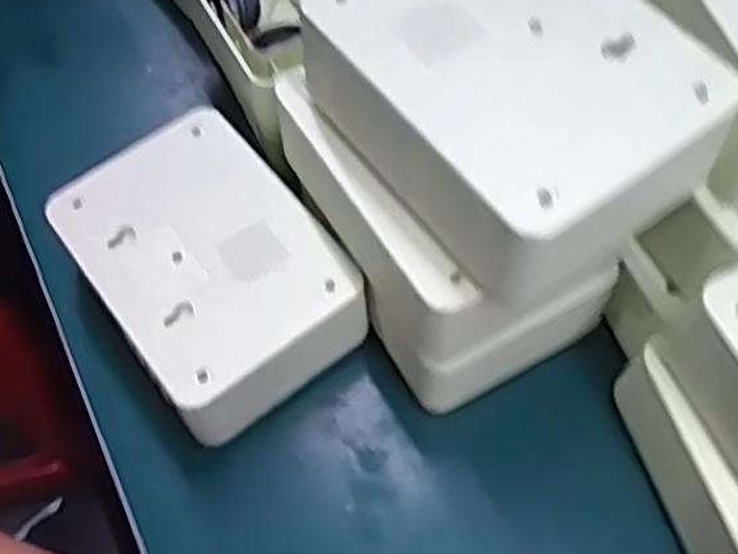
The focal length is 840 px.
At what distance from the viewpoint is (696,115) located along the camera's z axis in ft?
0.952

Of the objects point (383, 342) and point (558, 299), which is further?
point (383, 342)

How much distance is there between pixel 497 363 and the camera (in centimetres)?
40.0

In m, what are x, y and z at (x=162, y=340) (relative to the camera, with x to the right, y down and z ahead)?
(-0.093, 0.029, 0.375)

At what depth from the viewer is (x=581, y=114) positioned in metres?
0.306

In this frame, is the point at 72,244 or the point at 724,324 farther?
the point at 72,244

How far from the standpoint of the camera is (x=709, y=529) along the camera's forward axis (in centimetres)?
39.1

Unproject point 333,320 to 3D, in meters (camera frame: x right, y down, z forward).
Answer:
(-0.016, 0.020, 0.386)

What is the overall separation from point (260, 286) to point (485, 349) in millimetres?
105

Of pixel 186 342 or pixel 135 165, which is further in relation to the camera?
pixel 135 165

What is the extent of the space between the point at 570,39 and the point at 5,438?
79.2cm

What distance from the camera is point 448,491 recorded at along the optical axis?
425mm

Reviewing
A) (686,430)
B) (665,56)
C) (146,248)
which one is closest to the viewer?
(665,56)

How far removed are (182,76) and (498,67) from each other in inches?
9.89

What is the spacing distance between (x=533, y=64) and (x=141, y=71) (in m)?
0.290

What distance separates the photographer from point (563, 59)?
1.006 ft

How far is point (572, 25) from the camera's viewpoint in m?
0.307

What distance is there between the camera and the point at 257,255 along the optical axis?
0.390 metres

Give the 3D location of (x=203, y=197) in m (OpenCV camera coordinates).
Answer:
(-0.082, -0.039, 0.407)

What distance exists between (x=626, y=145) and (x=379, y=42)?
99mm

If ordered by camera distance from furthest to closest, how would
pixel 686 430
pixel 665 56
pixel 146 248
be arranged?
pixel 146 248 → pixel 686 430 → pixel 665 56

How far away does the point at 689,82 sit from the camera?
0.965 ft

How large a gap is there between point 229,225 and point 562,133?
0.166 metres
